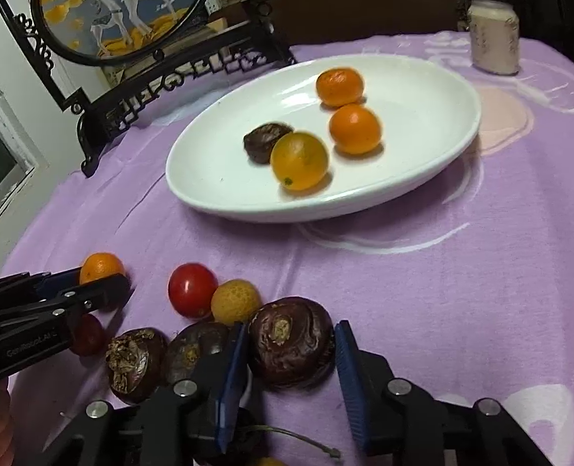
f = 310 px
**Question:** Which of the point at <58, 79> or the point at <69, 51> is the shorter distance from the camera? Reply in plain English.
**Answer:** The point at <69, 51> sits closer.

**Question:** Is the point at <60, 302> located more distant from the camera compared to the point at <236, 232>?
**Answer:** No

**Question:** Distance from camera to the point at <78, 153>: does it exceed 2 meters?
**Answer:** No

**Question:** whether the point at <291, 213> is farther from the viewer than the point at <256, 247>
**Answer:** No

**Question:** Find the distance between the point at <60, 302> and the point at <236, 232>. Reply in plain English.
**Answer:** Around 0.120 meters.

